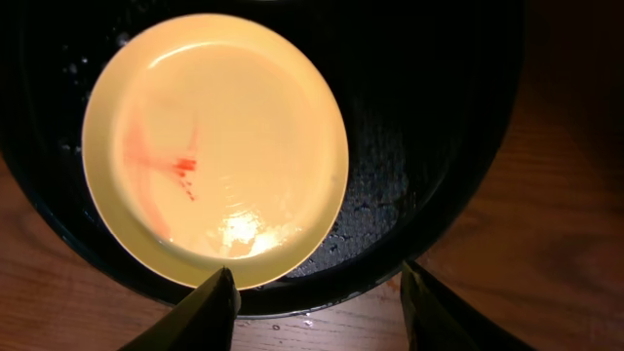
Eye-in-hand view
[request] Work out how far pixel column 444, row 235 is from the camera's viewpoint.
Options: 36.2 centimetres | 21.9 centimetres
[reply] 21.9 centimetres
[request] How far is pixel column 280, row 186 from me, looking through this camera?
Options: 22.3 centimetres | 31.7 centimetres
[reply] 22.3 centimetres
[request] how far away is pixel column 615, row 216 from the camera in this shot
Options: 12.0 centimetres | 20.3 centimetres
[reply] 20.3 centimetres
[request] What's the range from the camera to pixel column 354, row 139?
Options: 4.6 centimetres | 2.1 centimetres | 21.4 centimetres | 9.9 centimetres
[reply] 21.4 centimetres
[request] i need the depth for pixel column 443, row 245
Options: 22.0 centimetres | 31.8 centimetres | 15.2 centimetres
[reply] 22.0 centimetres
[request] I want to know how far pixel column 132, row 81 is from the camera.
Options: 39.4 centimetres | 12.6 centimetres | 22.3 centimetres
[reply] 22.3 centimetres
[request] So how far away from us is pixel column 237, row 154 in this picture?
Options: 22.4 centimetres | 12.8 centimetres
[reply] 22.4 centimetres
